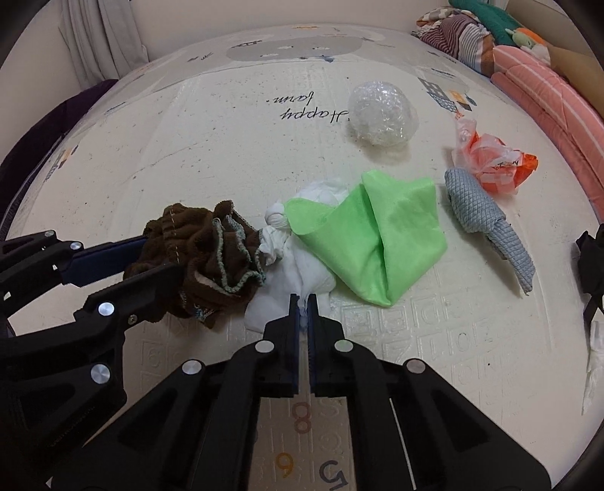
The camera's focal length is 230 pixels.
**Question:** Which is closer: the point at (x=279, y=108), the grey textured cloth at pixel (x=487, y=219)?
**Answer:** The grey textured cloth at pixel (x=487, y=219)

**Question:** Guess how far the orange-and-white plastic bag at pixel (x=491, y=162) is from the lens. Give it in cm. Round it.
**Answer:** 15 cm

**Question:** What's the camera depth reading for the green cloth at pixel (x=378, y=234)? Give it in cm. Round it.
**Answer:** 14 cm

**Question:** If I drew a straight line from the point at (x=279, y=108) to the cream play mat at pixel (x=189, y=151), how long would it be? Give it in cm. Round it.
**Answer:** 12 cm

**Question:** Distance of the knotted white plastic bag at pixel (x=295, y=264) from the lens? Give it in cm. Round it.
**Answer:** 13 cm

**Question:** When you look at this photo, can you tell me which of the two, the point at (x=302, y=251) or the cream play mat at pixel (x=189, y=151), is positioned farther away from the camera that took it?
**Answer:** The cream play mat at pixel (x=189, y=151)

**Question:** Can you tell how far the point at (x=489, y=257) is from the camera? Give it in cm. Round it.
**Answer:** 15 cm

**Question:** For this photo, is the point at (x=251, y=110) or the point at (x=382, y=284) closer to the camera?
**Answer:** The point at (x=382, y=284)

